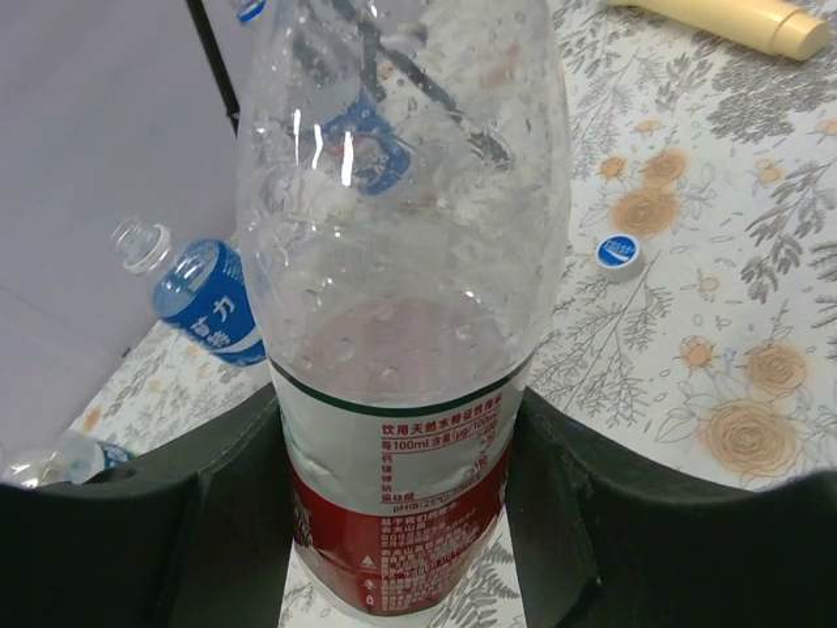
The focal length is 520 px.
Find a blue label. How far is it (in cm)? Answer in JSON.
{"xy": [382, 160], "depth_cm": 7.0}
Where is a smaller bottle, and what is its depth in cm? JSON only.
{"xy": [196, 280], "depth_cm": 30.0}
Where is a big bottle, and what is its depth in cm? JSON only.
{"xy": [402, 196], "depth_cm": 7.1}
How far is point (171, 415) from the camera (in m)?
0.530
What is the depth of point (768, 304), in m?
0.293
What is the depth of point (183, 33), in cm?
56.7
